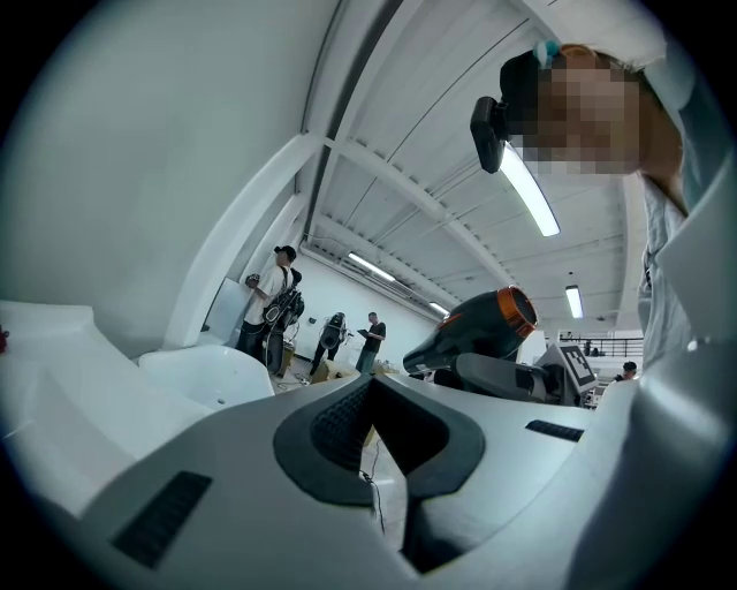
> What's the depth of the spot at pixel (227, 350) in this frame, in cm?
It's roughly 134.6 centimeters from the lens.
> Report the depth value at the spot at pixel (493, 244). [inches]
It's about 89.4 inches away.
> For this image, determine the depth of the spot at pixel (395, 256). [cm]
Roughly 374.3 centimeters from the viewpoint.
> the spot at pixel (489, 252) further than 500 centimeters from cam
no
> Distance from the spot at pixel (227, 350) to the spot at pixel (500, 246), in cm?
Around 370.1 centimeters, point to point.
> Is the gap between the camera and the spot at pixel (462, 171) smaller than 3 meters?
yes
